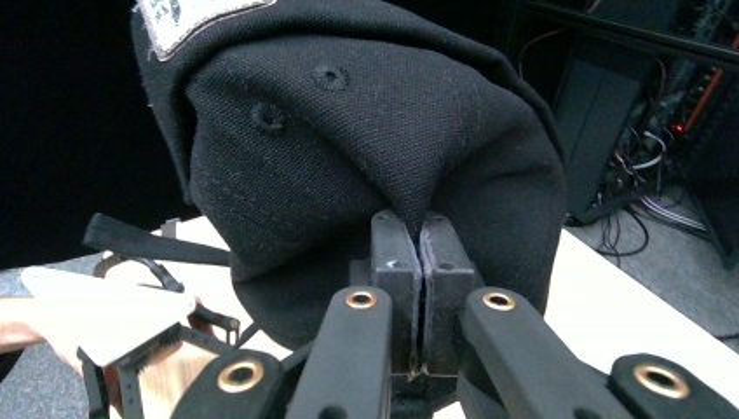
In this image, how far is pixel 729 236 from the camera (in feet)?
4.188

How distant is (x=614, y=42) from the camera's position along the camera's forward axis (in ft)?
3.572

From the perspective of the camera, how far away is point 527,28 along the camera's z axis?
1199 millimetres

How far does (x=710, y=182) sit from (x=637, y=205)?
0.797ft

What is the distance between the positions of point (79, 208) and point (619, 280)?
128.8 cm

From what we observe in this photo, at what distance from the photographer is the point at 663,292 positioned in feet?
3.987

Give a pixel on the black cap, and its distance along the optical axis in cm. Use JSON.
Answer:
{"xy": [366, 147], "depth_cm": 8.9}

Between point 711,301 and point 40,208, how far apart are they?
2009 millimetres

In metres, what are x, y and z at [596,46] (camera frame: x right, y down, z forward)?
(0.685, -0.488, 1.129)

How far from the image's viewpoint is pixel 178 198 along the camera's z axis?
1.180 m

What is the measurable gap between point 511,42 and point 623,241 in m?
0.830

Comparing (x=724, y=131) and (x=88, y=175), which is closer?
(x=88, y=175)

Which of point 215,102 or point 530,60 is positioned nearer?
point 215,102

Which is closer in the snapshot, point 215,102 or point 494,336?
point 494,336

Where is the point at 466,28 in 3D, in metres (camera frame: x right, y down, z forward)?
(0.306, -0.565, 1.184)

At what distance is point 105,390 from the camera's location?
26.4 cm

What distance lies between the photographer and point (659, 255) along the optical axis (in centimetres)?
133.3

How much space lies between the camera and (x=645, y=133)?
1.423 metres
